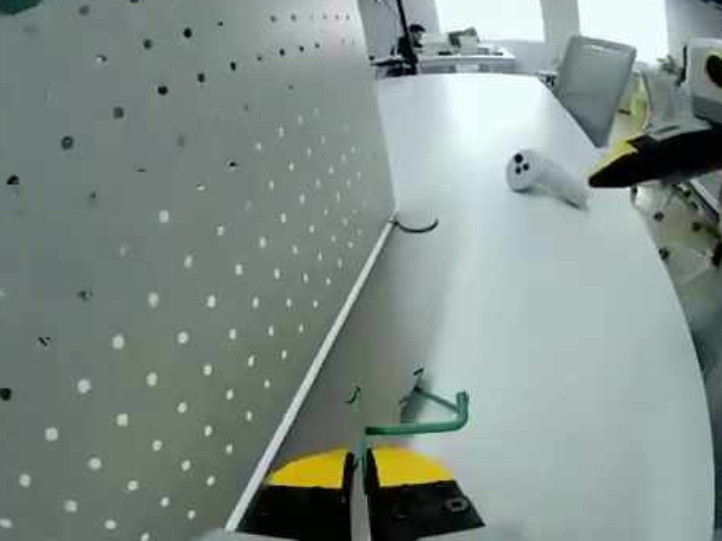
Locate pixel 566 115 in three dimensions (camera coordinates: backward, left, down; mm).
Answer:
(-755, -585, -452)

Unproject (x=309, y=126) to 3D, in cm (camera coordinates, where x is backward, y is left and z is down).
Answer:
(-23.0, 3.7, -10.6)

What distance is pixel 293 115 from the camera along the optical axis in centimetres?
21.0

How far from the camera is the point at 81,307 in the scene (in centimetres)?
9.4

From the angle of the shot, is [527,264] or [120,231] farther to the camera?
[527,264]

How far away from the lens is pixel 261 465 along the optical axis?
203mm

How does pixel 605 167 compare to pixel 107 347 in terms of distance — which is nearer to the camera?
pixel 107 347

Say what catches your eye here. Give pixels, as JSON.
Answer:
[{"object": "green hook", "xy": [431, 427]}]

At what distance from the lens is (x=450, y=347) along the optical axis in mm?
266

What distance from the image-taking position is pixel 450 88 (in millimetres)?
1173

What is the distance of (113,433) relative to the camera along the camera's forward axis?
0.338 ft

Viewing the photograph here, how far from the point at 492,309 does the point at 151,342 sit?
266mm

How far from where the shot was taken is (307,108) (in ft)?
0.738

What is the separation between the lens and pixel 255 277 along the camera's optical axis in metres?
0.193

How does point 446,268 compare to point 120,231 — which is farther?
point 446,268

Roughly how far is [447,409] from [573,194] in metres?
0.349

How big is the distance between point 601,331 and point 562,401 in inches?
3.39

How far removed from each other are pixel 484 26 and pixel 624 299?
5373 mm
